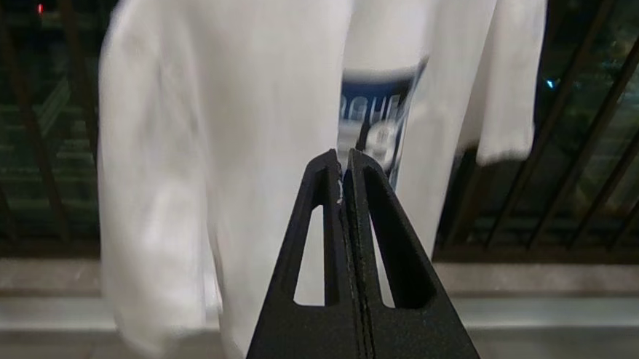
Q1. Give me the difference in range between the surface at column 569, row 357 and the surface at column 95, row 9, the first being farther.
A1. 2.1 feet.

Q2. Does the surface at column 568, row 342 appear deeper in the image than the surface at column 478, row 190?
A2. Yes.

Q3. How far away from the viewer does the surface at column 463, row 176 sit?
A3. 4.1 feet.

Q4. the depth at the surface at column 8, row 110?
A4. 3.4 feet.

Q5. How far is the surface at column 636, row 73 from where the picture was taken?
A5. 3.6 feet.

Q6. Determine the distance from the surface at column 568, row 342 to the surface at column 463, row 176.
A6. 2.5 feet.

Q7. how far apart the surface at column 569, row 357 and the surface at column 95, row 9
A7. 5.4 feet.

